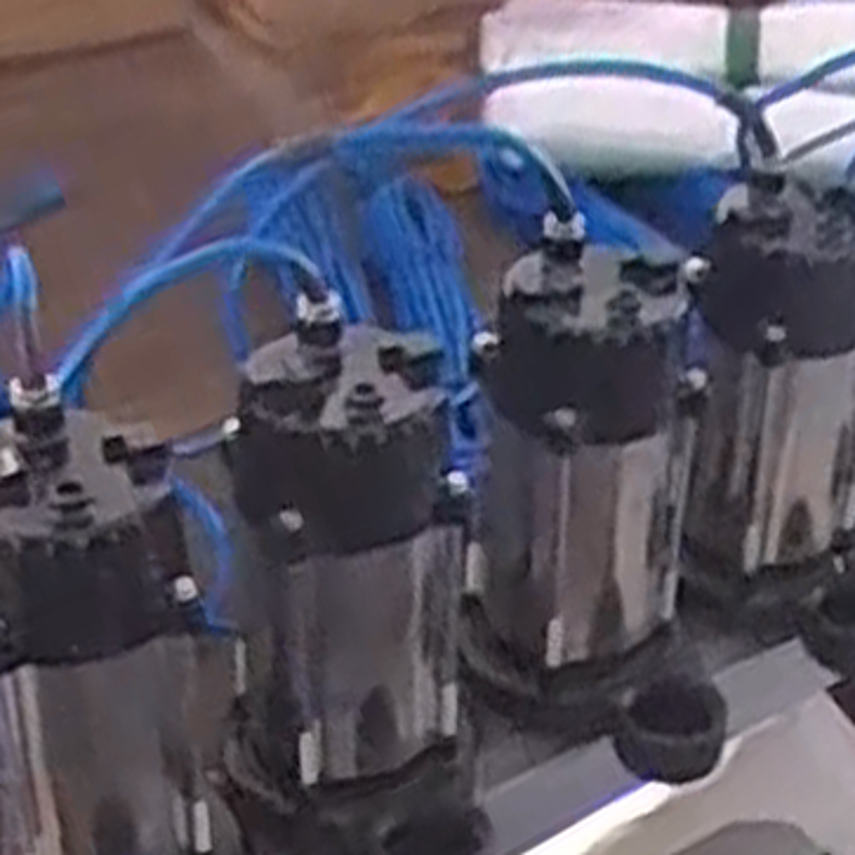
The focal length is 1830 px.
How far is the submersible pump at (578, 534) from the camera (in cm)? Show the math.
Edges: (581, 226), (617, 753)
Actual size ≈ 26.1 cm
Apparent size = √((617 − 581)² + (753 − 226)²) = 528 px
Distance = focal length × actual size ÷ apparent size = 1830 × 26.1 ÷ 528 = 90.5 cm
